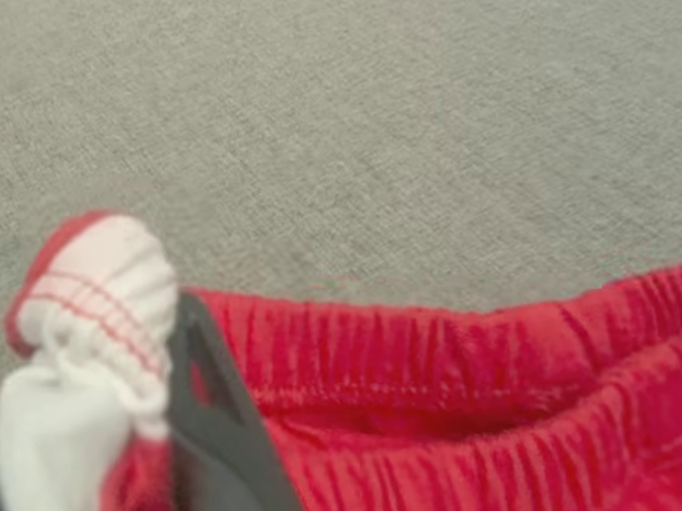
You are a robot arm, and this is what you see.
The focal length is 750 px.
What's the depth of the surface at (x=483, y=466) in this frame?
0.164m
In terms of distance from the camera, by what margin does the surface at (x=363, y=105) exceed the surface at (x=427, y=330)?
0.090m
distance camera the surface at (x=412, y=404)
0.176m
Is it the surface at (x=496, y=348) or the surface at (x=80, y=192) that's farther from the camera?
the surface at (x=80, y=192)
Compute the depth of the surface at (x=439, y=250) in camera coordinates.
0.215m
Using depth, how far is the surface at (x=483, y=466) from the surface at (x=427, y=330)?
0.030m
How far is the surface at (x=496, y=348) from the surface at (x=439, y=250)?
0.043m
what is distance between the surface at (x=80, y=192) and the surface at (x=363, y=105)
0.101m
